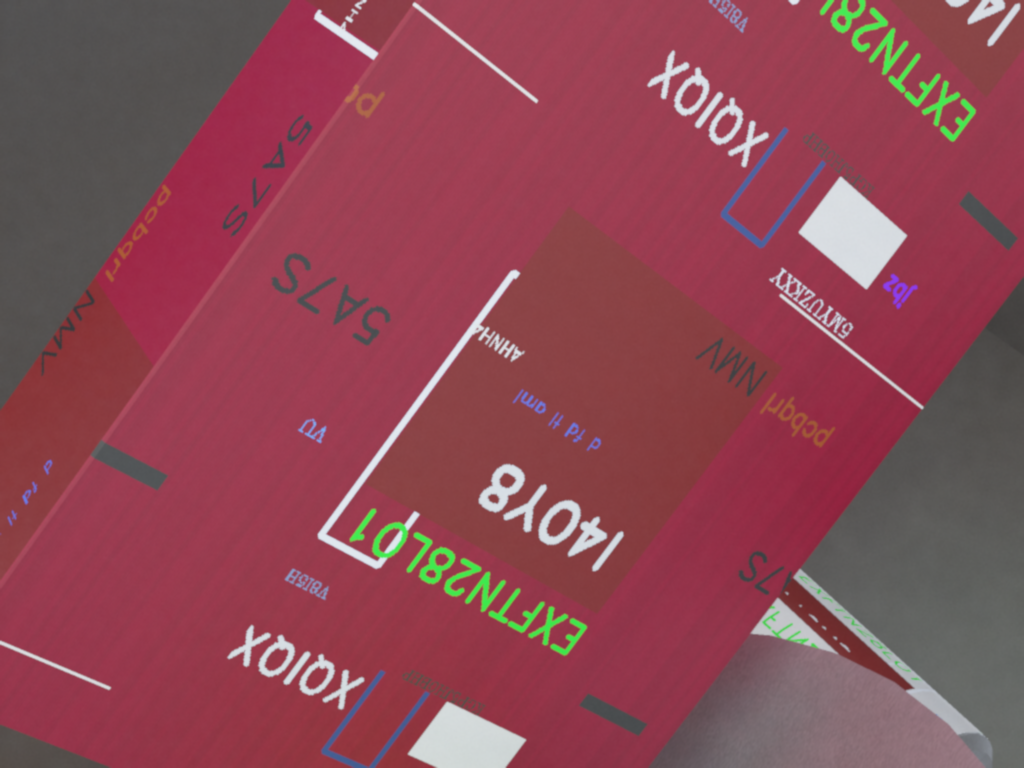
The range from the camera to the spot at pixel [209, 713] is 42.2 cm.
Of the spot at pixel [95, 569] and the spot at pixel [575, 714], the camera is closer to the spot at pixel [95, 569].
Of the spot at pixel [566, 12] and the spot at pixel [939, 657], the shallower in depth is the spot at pixel [566, 12].
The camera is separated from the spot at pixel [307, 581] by 41.8 cm.
